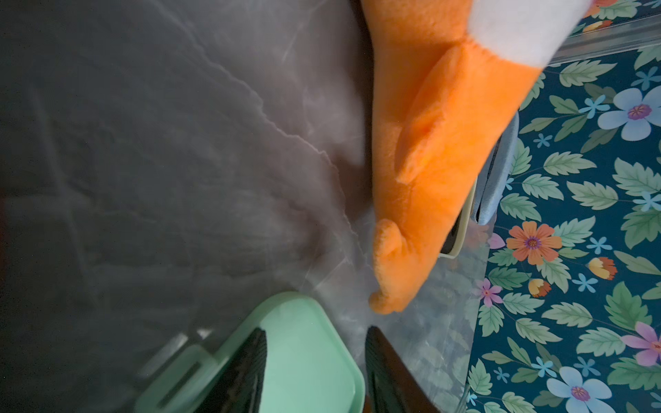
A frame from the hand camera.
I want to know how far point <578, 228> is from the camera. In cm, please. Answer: 45.8 cm
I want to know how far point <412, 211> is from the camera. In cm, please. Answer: 10.1 cm
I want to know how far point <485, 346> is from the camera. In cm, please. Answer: 56.3 cm
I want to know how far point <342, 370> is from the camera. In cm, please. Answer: 14.1 cm
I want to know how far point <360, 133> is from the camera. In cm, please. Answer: 12.5 cm
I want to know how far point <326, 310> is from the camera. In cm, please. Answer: 12.7 cm
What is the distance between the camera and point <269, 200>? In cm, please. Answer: 9.2 cm
